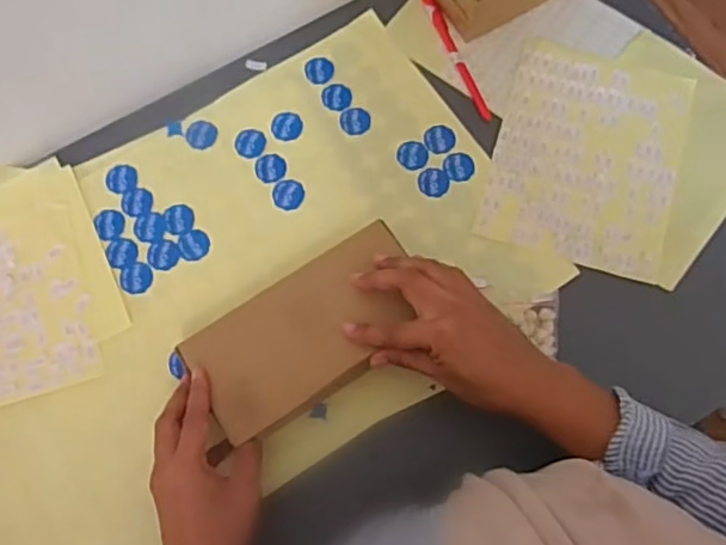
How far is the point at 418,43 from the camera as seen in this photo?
637mm

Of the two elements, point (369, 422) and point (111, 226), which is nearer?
point (369, 422)

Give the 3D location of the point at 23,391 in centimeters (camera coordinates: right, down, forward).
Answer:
(-27.0, 9.4, 53.2)

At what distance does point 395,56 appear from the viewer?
25.03 inches

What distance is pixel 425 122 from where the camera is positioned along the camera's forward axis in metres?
0.617

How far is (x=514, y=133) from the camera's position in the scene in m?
0.613

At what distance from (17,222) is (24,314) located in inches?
3.24

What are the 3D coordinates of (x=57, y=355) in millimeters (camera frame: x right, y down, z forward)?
(-247, 67, 542)

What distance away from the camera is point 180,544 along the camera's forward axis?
1.451 feet

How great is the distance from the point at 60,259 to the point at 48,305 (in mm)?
40

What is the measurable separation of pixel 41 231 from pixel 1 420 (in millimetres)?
158

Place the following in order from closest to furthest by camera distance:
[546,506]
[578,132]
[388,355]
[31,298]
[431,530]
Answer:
[546,506] < [431,530] < [388,355] < [31,298] < [578,132]

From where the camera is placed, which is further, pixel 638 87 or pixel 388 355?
pixel 638 87

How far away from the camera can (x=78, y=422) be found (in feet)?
1.742

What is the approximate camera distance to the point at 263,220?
0.587 meters

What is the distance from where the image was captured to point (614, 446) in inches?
17.37

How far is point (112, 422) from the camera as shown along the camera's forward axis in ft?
1.745

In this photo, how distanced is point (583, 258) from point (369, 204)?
0.189 metres

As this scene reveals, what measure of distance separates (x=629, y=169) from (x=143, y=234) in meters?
0.432

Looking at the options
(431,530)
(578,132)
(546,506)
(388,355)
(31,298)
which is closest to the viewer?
(546,506)

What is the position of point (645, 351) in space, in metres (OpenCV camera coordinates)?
(0.274, 0.077, 0.659)

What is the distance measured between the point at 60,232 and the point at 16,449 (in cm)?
18.1

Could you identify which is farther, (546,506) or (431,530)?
(431,530)
